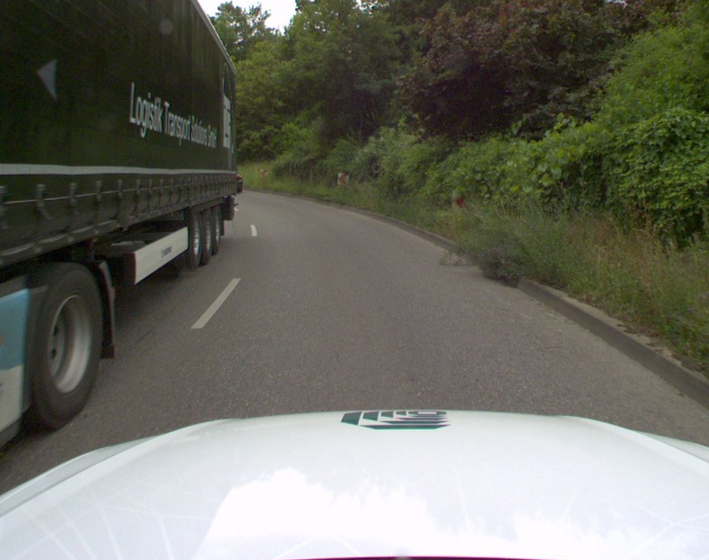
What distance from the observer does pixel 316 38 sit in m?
29.8

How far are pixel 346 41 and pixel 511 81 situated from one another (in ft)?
50.3

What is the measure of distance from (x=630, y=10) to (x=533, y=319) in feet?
31.2

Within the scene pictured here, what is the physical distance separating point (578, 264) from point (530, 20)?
7.09 meters

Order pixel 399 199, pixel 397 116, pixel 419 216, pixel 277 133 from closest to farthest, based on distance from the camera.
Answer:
pixel 419 216, pixel 399 199, pixel 397 116, pixel 277 133

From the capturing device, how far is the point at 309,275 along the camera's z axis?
32.1 ft

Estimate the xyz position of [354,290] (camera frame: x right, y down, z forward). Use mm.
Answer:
(30, 99, 8464)

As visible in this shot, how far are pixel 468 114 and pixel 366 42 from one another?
1655cm

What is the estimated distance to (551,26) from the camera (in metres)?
11.6

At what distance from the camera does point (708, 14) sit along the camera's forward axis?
7.26 meters

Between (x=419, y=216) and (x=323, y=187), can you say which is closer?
(x=419, y=216)

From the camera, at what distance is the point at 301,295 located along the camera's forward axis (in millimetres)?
8306

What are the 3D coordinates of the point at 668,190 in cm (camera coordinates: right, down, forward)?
(349, -98, 685)

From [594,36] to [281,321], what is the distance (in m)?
9.81

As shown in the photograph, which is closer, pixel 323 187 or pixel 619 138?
pixel 619 138

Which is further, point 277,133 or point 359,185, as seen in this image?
point 277,133

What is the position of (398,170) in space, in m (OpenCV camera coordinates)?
(1.46, -3.44, 20.04)

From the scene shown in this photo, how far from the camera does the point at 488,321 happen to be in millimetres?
6585

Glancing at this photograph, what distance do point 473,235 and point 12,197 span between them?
24.9ft

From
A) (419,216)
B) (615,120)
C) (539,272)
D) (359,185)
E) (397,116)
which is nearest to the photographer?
(539,272)

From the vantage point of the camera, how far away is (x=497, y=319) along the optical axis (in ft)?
22.1

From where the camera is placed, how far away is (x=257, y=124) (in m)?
49.0

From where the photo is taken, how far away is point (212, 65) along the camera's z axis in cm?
1048
